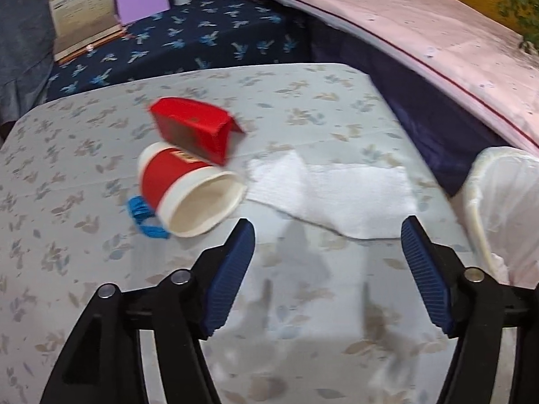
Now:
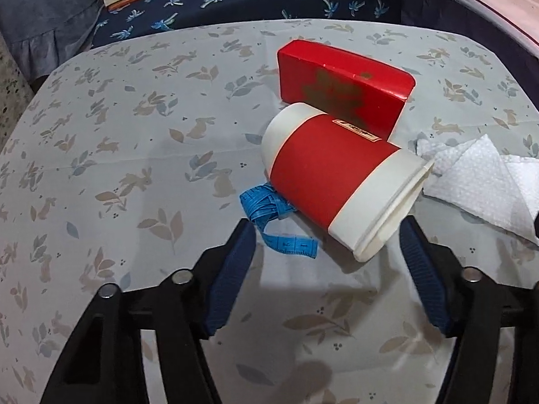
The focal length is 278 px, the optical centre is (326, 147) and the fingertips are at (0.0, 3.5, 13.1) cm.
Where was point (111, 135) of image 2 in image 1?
[61, 170]
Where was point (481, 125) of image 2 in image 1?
[315, 142]
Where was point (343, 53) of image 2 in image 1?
[187, 103]
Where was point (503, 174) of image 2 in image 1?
[306, 179]
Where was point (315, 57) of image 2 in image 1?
[167, 109]
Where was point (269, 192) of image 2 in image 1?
[141, 200]
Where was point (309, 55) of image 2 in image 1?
[164, 108]
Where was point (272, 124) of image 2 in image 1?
[141, 158]
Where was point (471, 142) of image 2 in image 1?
[282, 157]
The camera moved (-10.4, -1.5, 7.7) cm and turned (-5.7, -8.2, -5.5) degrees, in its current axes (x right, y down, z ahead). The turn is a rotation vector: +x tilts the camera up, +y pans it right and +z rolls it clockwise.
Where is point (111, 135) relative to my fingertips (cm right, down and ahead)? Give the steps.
Same point in image 1: (61, 170)
Lens distortion: too large to triangulate
Depth by eye ≈ 18.6 cm
Right of the camera ≈ -18.4 cm
Down from the camera ≈ -1.1 cm
Offset = (right, down, depth) − fingertips = (-18.4, -1.1, 18.6) − (0.0, 3.5, 13.1) = (-18.4, -4.6, 5.5) cm
Would closing now pinch that exact spot? no
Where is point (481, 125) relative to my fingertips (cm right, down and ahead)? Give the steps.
Same point in image 1: (315, 142)
Lens distortion: too large to triangulate
Depth by eye ≈ 21.9 cm
Right of the camera ≈ 13.8 cm
Down from the camera ≈ -2.0 cm
Offset = (right, down, depth) − fingertips = (13.8, -2.0, 21.9) − (0.0, 3.5, 13.1) = (13.8, -5.5, 8.8) cm
Would closing now pinch that exact spot? no
